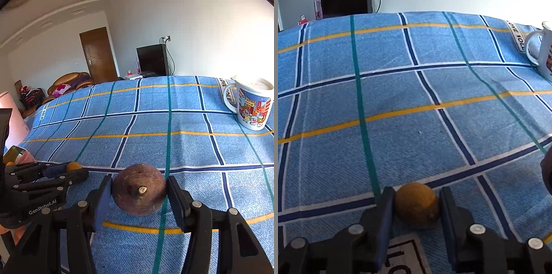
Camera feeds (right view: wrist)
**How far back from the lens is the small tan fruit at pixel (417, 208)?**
10.1 centimetres

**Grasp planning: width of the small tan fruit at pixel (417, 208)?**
2.5 centimetres

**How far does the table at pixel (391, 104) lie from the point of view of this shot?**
19.3 centimetres

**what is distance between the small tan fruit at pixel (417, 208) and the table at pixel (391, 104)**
12.2 centimetres

